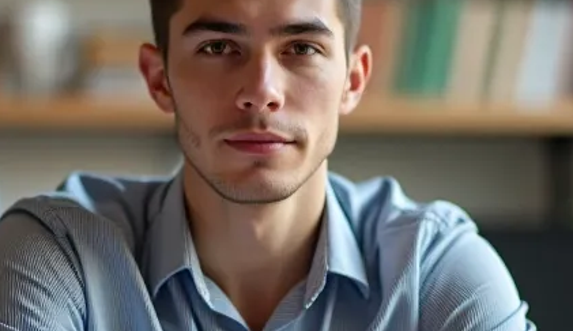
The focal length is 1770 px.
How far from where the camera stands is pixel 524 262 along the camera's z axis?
4.00 metres

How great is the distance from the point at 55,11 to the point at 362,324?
2.22m

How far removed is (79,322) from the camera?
185 centimetres

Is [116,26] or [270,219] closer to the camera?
[270,219]

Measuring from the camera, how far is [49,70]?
397 cm

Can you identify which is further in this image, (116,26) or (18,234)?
(116,26)

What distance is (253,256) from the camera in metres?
1.97

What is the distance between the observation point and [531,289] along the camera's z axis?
3.99 meters

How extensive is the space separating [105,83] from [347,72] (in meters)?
1.96

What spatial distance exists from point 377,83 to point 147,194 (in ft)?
6.41

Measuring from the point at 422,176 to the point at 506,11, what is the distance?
50 centimetres

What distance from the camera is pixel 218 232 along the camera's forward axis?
1.95 m

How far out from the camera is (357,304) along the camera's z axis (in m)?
1.95

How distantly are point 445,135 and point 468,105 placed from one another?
34cm

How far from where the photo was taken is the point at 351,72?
2.07m

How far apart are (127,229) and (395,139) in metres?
2.36

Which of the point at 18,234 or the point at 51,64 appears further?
the point at 51,64

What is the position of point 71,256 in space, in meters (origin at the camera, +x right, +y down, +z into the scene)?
(-0.23, 0.10, 1.88)

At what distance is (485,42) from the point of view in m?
3.97

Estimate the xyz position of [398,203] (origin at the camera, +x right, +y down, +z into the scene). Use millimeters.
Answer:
(130, 44, 2061)

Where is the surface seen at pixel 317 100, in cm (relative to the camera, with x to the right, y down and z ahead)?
(3, -7, 187)
